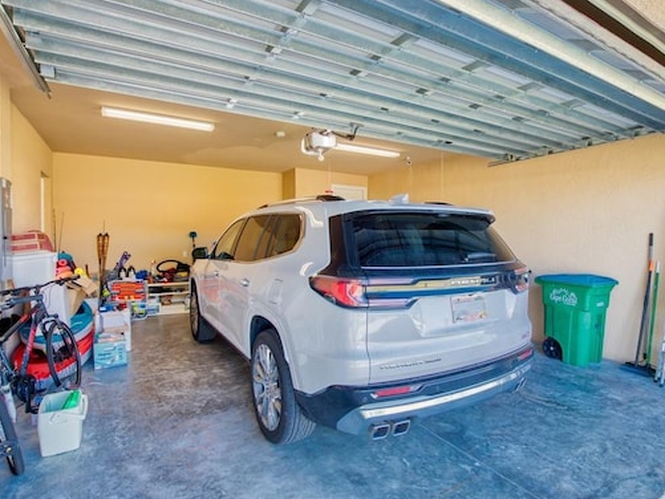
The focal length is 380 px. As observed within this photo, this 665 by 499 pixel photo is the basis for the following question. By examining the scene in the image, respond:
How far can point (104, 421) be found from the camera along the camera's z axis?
2.88 meters

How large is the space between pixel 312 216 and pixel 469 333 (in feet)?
3.83

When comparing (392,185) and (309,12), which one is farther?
(392,185)

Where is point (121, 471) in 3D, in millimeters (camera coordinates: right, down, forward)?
(-1249, 1322, 2277)

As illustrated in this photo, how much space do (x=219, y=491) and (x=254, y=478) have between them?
0.65 ft

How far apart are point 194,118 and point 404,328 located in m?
3.95

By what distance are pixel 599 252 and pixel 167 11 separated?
4883 millimetres

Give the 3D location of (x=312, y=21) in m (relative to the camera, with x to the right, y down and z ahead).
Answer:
(-0.11, -1.26, 2.10)

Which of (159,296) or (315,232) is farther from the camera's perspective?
(159,296)

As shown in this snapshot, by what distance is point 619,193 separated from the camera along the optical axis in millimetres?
4199

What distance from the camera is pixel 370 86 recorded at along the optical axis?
296 cm

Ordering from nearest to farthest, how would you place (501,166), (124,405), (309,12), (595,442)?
(309,12) < (595,442) < (124,405) < (501,166)

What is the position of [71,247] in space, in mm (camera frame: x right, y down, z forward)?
(-4760, -33, 7058)

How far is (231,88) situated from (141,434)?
2.63m

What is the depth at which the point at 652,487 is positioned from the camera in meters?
2.09

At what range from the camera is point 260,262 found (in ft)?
9.45

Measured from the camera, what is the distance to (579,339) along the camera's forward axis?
160 inches

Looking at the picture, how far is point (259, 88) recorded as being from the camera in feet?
9.91

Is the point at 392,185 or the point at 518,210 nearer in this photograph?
the point at 518,210

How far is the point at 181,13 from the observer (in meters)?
2.04

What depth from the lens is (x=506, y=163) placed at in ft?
18.1

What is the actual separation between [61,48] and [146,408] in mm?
2623

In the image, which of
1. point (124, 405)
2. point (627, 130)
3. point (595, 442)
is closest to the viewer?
point (595, 442)
